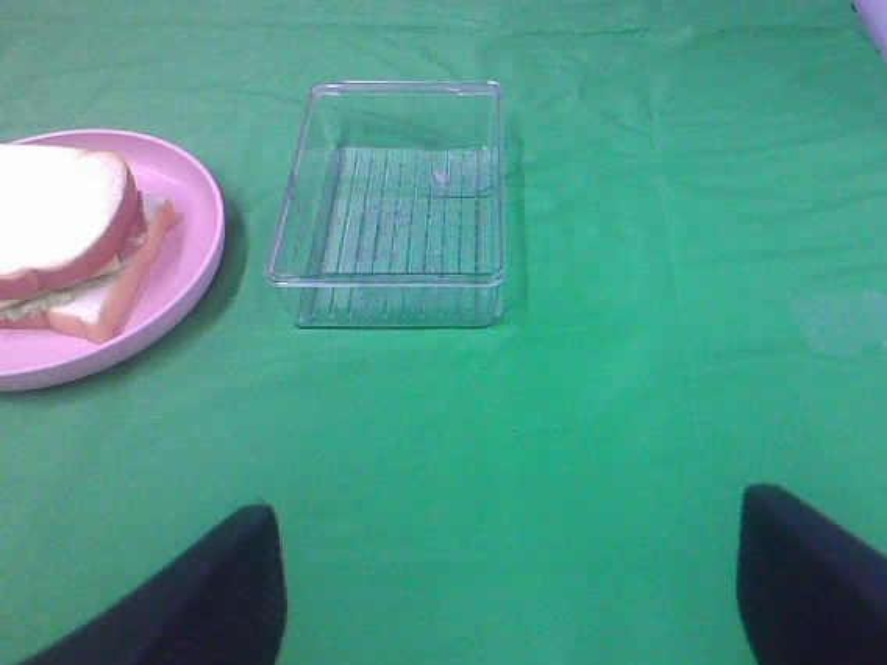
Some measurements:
Measure the gap from the fingertips to the plate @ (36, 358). (Unit: centimetres) Answer: Roughly 40.4 cm.
